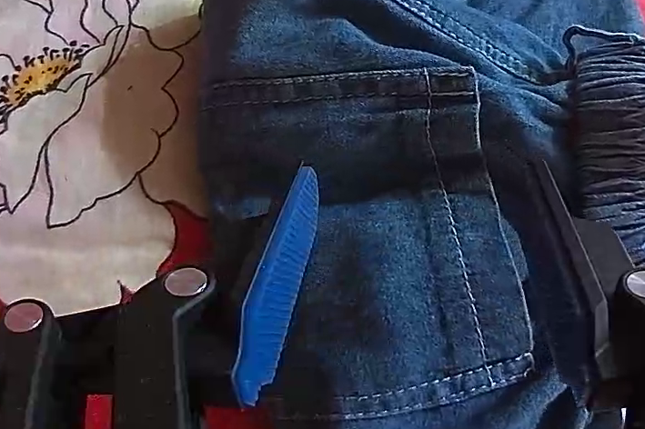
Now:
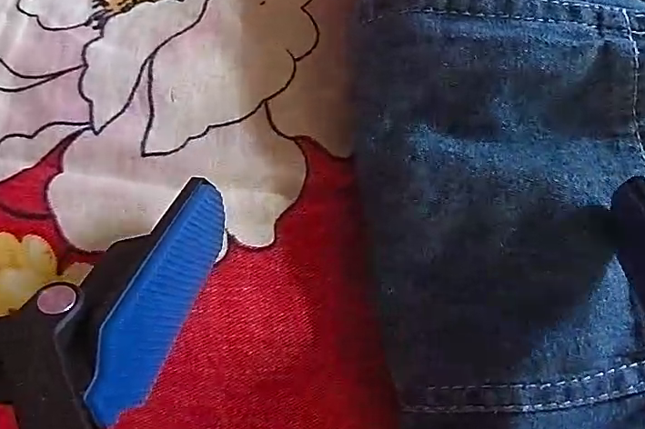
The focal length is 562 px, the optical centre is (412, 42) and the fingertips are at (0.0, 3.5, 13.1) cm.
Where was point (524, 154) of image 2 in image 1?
[336, 208]
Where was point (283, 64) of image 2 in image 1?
[149, 141]
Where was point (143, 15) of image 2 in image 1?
[36, 108]
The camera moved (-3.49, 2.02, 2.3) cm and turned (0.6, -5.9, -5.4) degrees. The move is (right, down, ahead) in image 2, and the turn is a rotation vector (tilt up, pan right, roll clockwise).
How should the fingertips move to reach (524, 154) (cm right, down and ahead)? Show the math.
Same point in image 1: (336, 208)
Lens distortion: small
With the camera's turn undone = (336, 208) rotated by (-0.6, 5.9, 5.4) degrees = (379, 208)
Disparity in x = 379 - 524 = -145 px
Pixels from centre = 379 - 412 = -33 px
Depth = (focal length * move right - pixels from centre * move ahead) / disparity = (562 * (-3.49) - (-33) * 2.3) / (-145) = (-1961.38 - (-75.9)) / (-145) = -1885.48 / (-145) = 13.0 cm
Right of the camera: about 2.7 cm
Down from the camera: about 2.7 cm
Offset = (right, down, depth) - fingertips = (2.7, 2.7, 13.0) - (0.0, 3.5, 13.1) = (2.7, -0.8, -0.1) cm
Would closing now pinch that exact spot? maybe
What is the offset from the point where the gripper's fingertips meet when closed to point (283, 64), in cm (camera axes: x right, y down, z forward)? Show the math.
Same point in image 1: (149, 141)
Lens distortion: too large to triangulate
Estimated depth: about 14.8 cm
Right of the camera = (x - centre x) * depth / focal length = (283 - 412) * 14.8 / 562 = -3.4 cm
Down from the camera = (y - centre y) * depth / focal length = (64 - 42) * 14.8 / 562 = 0.6 cm
Offset = (right, down, depth) - fingertips = (-3.4, 0.6, 14.8) - (0.0, 3.5, 13.1) = (-3.4, -2.9, 1.7) cm
Would closing now pinch that exact spot? no
